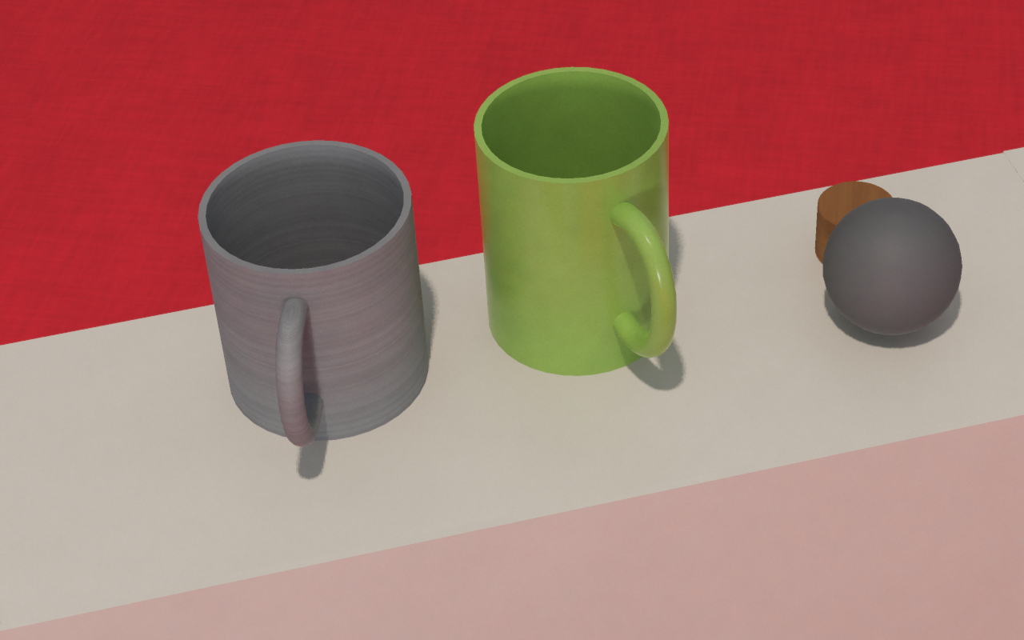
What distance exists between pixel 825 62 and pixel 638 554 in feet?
3.186

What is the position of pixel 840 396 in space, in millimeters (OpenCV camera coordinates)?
(133, 31, 862)

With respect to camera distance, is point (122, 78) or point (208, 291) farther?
point (122, 78)

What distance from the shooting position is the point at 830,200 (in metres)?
0.915

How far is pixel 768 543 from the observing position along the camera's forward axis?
863 millimetres

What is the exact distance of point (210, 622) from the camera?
81.6 cm

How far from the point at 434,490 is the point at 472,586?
41 mm

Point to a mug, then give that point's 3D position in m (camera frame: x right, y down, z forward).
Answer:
(578, 227), at (0.026, -0.036, 0.827)

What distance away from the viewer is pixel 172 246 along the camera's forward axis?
161.0 centimetres

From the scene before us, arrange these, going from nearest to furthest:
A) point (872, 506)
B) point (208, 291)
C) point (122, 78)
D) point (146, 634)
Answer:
point (146, 634) → point (872, 506) → point (208, 291) → point (122, 78)

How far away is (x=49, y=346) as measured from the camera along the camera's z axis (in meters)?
0.909

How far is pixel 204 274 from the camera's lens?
1584mm

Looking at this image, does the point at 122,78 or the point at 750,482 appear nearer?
the point at 750,482

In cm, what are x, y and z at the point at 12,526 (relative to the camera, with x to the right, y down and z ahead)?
(-19.5, 8.1, 83.1)

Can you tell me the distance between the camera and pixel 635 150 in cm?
88.0

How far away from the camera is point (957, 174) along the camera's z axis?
0.966 metres

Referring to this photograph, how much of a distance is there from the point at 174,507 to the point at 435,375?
0.123 m

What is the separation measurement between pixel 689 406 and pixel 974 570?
0.495 feet
